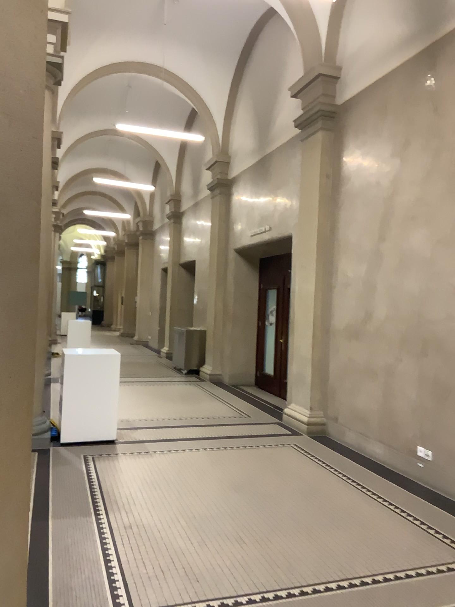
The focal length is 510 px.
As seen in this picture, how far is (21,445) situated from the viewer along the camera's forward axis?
1.51 meters

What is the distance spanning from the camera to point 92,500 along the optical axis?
3.99 metres

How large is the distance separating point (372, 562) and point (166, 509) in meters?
1.54

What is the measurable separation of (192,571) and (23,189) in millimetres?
2502

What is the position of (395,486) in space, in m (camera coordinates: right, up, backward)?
(1.57, -1.76, -4.73)

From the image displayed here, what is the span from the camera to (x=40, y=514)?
370 cm

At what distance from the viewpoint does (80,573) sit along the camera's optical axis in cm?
295

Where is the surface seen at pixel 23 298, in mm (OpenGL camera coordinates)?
(-625, -6, -1564)

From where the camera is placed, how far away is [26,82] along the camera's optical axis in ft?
5.18

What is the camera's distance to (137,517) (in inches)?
147

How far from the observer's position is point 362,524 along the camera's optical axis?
380 centimetres

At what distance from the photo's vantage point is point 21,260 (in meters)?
1.56

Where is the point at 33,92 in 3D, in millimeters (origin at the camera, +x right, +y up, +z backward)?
(-613, 648, -1611)

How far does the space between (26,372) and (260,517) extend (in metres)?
2.83

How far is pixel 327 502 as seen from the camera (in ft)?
13.7
